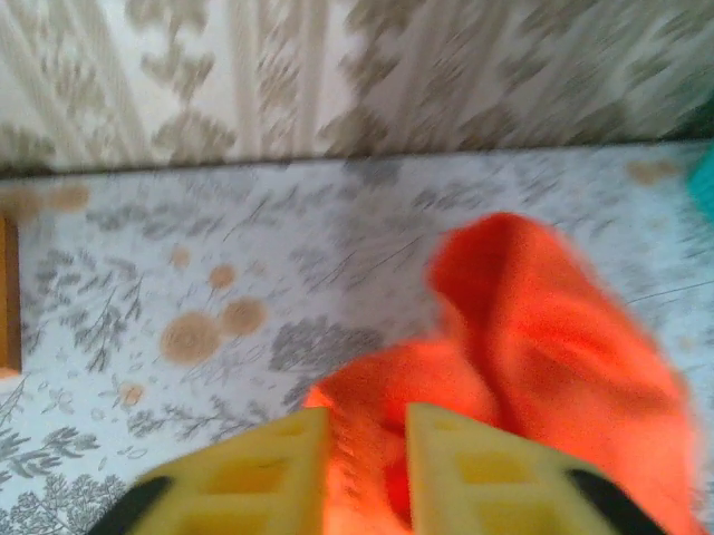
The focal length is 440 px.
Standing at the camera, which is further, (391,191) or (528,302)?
(391,191)

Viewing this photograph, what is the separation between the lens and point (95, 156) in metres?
0.361

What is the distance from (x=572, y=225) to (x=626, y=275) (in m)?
0.070

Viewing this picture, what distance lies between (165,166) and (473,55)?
11.11 inches

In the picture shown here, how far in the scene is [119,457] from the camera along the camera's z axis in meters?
0.280

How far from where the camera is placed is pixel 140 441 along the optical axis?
286 mm

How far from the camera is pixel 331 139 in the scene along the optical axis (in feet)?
1.332

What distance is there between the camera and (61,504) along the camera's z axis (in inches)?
10.40

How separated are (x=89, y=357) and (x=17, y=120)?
0.182 metres

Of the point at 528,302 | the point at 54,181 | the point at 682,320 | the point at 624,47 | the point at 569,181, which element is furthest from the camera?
the point at 569,181

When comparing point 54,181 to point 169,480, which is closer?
point 169,480

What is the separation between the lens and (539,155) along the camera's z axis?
471 mm

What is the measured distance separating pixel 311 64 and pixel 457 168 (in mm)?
185

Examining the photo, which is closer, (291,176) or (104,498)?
(104,498)

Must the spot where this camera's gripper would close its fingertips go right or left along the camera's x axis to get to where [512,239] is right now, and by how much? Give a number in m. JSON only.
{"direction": "right", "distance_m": 0.072}

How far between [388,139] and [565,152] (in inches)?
8.19

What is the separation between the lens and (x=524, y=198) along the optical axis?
0.440 meters

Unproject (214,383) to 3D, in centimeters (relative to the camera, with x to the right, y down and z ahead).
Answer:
(-10.5, 8.3, 31.1)

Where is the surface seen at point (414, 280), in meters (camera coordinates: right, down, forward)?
(0.046, 0.010, 0.377)

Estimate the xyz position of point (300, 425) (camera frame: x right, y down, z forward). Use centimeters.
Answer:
(-1.1, 2.9, 8.1)

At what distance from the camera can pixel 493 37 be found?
1.120ft

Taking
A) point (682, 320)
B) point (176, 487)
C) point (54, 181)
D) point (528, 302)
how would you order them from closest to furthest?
point (176, 487) → point (528, 302) → point (54, 181) → point (682, 320)

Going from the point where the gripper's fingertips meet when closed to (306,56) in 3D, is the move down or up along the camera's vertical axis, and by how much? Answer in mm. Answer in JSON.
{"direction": "up", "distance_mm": 192}

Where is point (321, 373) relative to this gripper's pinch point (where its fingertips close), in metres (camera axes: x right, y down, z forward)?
(-0.031, 0.045, 0.234)

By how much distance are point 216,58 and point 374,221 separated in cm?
18.0

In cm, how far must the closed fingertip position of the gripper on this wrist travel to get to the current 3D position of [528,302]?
12.6

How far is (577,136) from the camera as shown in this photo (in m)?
0.486
